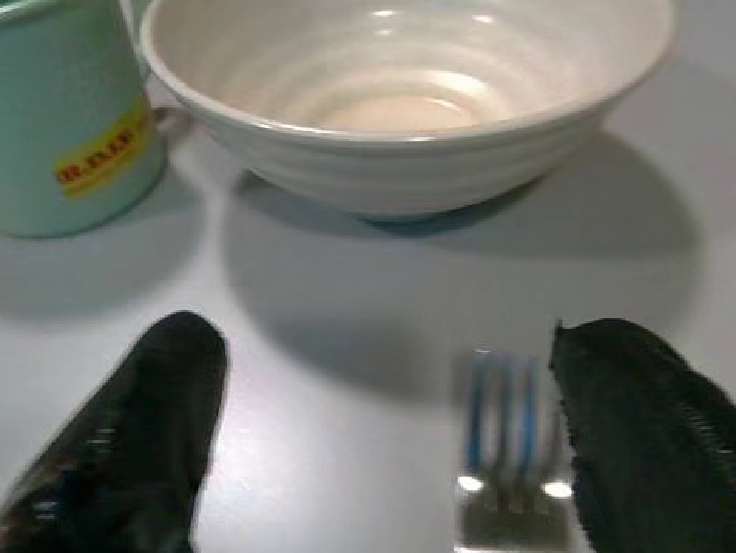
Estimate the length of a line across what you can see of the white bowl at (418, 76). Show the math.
True size: about 13.1 cm
Opposite edges: (156, 76), (647, 76)
Size in pixels = 647 - 156 = 491 px
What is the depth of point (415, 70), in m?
0.25
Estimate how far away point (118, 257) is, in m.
0.21
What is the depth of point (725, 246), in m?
0.20
